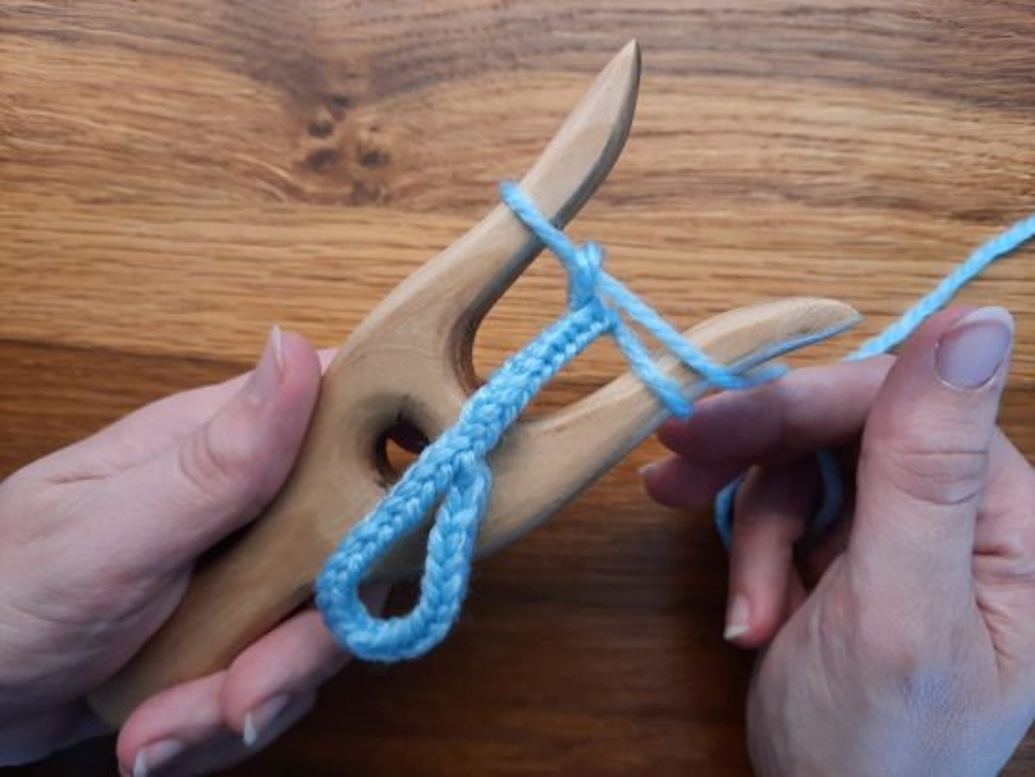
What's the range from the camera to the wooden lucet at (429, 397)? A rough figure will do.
30 cm.
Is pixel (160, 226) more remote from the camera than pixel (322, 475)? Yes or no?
Yes.
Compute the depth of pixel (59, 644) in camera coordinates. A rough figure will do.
33 cm.
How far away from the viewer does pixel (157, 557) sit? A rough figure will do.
32 cm.
